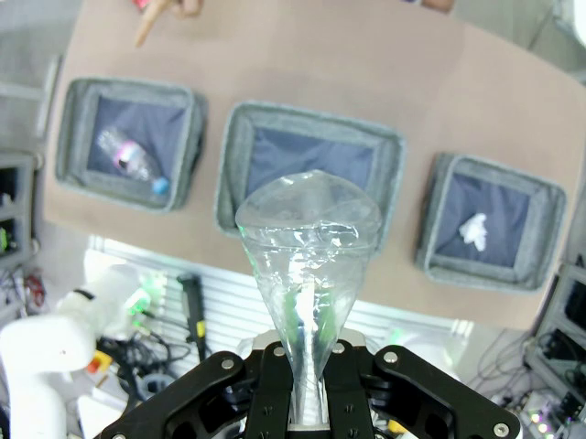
(1) Determine whether point (x=454, y=415) is positioned farther from the camera than point (x=211, y=229).
(1) No
(2) Yes
Solution: 1
(2) Please tell me the depth of point (x=450, y=91) as seen from the camera.
(1) 551 millimetres
(2) 1914 millimetres
(3) 296 millimetres
(4) 1027 millimetres
Solution: 1
(3) Give me the depth of point (x=313, y=216).
(1) 76 millimetres
(2) 33 millimetres
(3) 50 millimetres
(4) 116 millimetres
Solution: 4
(4) Give me the depth of point (x=355, y=273).
(1) 107 millimetres
(2) 171 millimetres
(3) 67 millimetres
(4) 273 millimetres
Solution: 1
(5) Is the camera more than 1000 millimetres away from point (x=273, y=69)?
(1) No
(2) Yes
Solution: 1
(6) Can you tell how far point (x=50, y=294) is from the camera?
(1) 585 millimetres
(2) 996 millimetres
(3) 1694 millimetres
Solution: 3
